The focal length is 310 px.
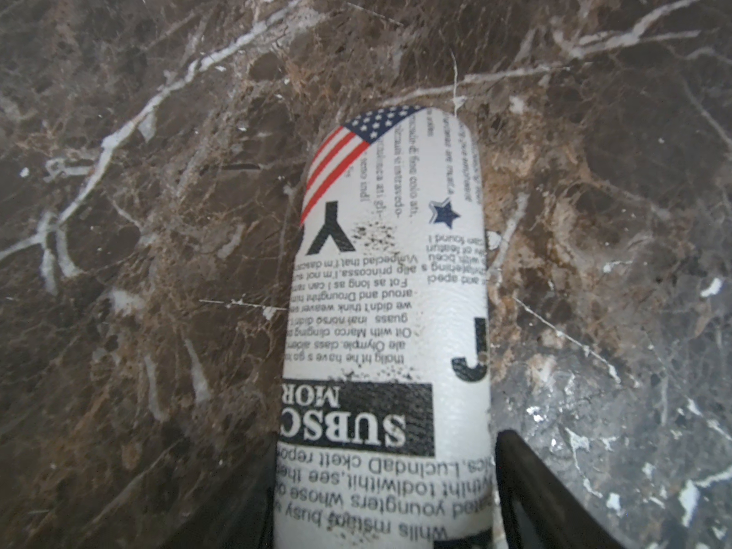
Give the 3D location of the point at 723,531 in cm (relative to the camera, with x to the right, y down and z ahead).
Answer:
(12.0, 8.1, 9.4)

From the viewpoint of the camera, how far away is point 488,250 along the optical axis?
0.397 feet

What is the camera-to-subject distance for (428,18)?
14.7cm

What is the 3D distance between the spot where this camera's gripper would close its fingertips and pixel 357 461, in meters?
0.029

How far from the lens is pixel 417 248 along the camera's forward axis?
0.266ft

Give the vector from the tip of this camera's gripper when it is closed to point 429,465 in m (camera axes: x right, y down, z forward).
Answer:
(0.007, -0.011, -0.028)

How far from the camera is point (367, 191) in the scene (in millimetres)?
92

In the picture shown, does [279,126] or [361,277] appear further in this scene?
[279,126]

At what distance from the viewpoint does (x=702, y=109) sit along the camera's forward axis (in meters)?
0.125

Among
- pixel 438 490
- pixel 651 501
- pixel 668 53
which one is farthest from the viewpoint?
pixel 668 53

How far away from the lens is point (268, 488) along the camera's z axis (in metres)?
0.081

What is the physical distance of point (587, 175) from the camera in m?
0.124

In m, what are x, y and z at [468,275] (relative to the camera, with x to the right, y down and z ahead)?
(0.028, 0.000, 0.082)

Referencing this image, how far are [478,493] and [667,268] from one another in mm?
114

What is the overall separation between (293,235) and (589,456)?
13.4 centimetres

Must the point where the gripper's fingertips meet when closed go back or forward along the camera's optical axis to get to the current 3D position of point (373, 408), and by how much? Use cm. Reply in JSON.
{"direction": "back", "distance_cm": 2.3}

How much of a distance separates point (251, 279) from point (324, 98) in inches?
3.27

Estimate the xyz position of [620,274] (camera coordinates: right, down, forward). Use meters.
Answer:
(0.101, 0.000, 0.114)

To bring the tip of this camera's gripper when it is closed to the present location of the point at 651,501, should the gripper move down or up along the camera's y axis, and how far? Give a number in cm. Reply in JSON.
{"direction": "down", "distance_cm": 2.2}

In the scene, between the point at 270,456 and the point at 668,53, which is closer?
the point at 270,456

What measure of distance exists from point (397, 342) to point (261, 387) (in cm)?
6.8

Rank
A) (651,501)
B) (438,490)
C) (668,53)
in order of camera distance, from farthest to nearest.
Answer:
1. (668,53)
2. (651,501)
3. (438,490)

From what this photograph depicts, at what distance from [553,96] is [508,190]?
0.050 meters

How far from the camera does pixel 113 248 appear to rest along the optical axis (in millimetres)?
135

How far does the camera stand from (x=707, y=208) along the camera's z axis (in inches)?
4.58

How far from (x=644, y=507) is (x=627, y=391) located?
3.5 cm
